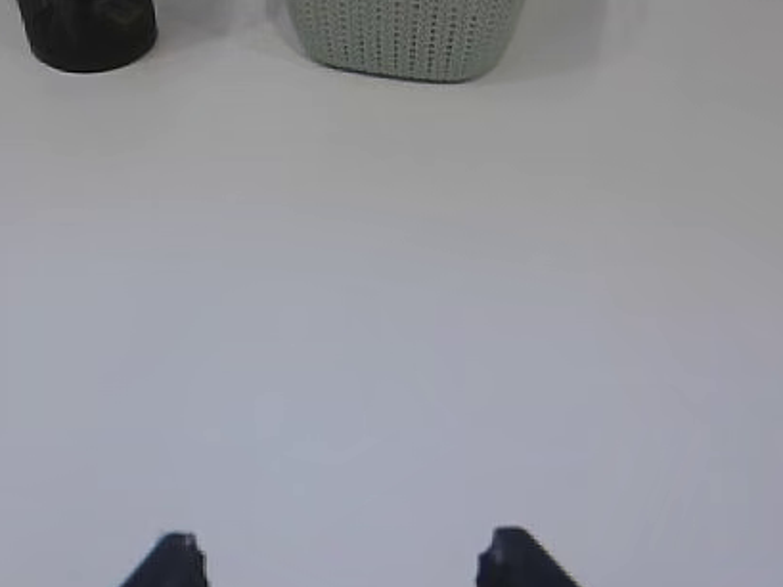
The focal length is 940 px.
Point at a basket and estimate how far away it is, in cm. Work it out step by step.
Pixel: (378, 6)
Endpoints: (290, 10), (519, 10)
Size in the image = 519 − 290 = 229 px
Physical size ≈ 13.5 cm
Depth = focal length × physical size ÷ size in the image = 940 × 13.5 ÷ 229 = 55.4 cm
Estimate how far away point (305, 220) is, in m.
0.49
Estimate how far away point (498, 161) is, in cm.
51.9
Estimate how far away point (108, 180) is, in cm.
50.7
